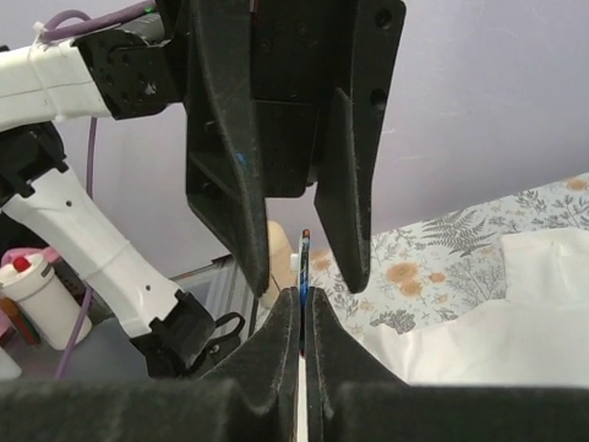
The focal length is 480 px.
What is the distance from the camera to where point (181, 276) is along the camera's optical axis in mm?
919

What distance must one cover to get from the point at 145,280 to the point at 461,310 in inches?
14.80

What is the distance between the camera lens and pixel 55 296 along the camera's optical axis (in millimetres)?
795

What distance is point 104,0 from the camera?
67.4 cm

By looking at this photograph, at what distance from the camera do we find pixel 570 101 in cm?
73.4

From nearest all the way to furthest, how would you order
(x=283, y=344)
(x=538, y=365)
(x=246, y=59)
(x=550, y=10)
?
(x=283, y=344)
(x=246, y=59)
(x=538, y=365)
(x=550, y=10)

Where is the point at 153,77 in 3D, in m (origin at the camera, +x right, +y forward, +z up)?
(-0.088, 0.305, 0.089)

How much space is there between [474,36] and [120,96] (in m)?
0.556

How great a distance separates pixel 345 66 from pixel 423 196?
655 mm

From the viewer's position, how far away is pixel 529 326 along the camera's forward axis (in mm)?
524

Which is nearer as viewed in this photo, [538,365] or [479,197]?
[538,365]

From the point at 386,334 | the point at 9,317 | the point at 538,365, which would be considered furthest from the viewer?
the point at 9,317

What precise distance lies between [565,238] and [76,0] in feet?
2.395

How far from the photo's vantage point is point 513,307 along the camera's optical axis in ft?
1.820

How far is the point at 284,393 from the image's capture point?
2.68 inches

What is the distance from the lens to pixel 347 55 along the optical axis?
0.655ft

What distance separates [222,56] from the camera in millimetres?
179

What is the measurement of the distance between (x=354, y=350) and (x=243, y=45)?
0.426ft

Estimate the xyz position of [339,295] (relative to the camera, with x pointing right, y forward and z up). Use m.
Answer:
(0.066, 0.695, -0.109)

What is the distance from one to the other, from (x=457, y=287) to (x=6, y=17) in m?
0.722

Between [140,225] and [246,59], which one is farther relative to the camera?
[140,225]

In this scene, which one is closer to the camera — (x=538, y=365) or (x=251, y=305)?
(x=538, y=365)

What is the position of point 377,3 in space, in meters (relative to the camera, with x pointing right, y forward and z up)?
(0.033, 0.193, 0.087)
